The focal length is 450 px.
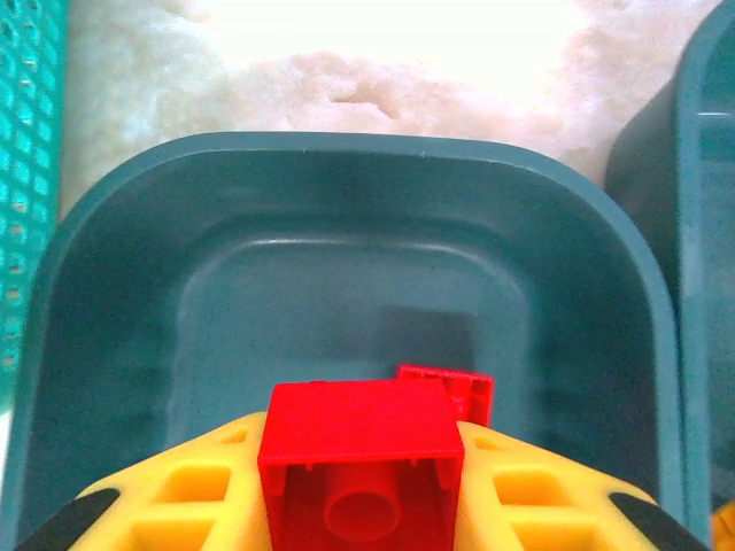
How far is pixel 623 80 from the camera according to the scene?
0.190 meters

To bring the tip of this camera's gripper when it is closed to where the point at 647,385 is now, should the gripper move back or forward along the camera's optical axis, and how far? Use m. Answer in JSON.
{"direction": "forward", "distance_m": 0.019}

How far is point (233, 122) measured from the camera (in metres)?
0.191

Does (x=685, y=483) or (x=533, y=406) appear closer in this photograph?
(x=685, y=483)

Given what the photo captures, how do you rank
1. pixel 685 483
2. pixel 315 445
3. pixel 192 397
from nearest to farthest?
pixel 315 445 < pixel 685 483 < pixel 192 397

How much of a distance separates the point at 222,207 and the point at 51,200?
79 mm

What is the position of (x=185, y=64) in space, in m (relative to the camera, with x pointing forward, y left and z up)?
(0.194, 0.076, 0.093)

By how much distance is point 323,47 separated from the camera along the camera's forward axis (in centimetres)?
19.4

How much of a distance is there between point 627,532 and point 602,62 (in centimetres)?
19.7

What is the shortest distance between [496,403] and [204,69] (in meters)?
0.183

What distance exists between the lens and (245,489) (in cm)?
6.4

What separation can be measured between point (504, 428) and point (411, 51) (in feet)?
0.522

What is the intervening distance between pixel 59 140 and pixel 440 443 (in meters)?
0.199

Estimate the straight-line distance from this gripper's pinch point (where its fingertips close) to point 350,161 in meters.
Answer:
0.072

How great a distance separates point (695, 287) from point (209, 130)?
7.07 inches

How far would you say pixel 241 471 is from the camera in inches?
2.73

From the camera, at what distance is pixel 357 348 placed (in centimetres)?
17.5

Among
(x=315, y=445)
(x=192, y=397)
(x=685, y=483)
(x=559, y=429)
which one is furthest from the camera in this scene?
(x=192, y=397)

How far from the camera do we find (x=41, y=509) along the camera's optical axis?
121 millimetres

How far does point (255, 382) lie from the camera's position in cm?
17.4

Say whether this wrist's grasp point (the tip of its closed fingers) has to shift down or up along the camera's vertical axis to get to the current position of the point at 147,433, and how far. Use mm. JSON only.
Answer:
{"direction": "down", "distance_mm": 24}

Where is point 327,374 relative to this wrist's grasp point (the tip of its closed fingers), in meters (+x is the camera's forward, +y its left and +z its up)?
(0.080, 0.013, -0.002)

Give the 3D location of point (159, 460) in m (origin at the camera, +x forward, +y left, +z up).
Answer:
(0.071, 0.032, -0.029)

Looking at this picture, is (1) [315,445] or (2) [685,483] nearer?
(1) [315,445]

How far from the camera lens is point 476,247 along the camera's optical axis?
17.2 centimetres

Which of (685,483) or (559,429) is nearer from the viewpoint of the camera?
(685,483)

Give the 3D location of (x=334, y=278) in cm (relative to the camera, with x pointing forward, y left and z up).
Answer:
(17.8, 1.0, 0.0)
